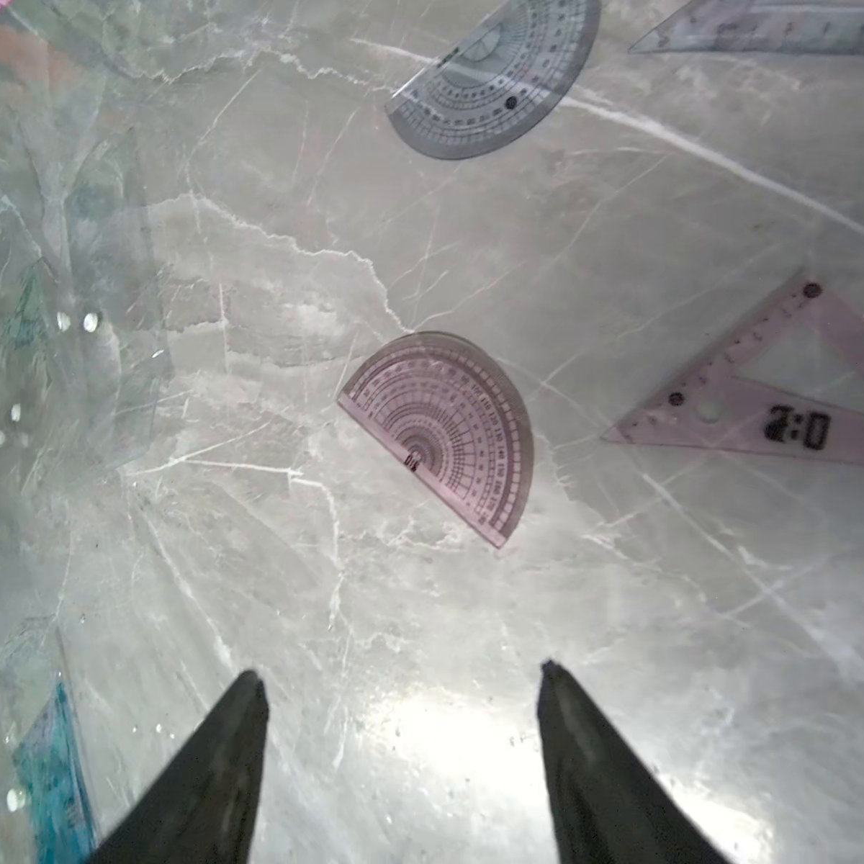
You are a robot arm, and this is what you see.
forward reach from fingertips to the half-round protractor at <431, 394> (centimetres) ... 13.3
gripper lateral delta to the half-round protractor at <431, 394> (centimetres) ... 1.8 right
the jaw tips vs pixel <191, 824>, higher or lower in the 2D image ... higher
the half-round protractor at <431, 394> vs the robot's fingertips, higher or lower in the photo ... higher
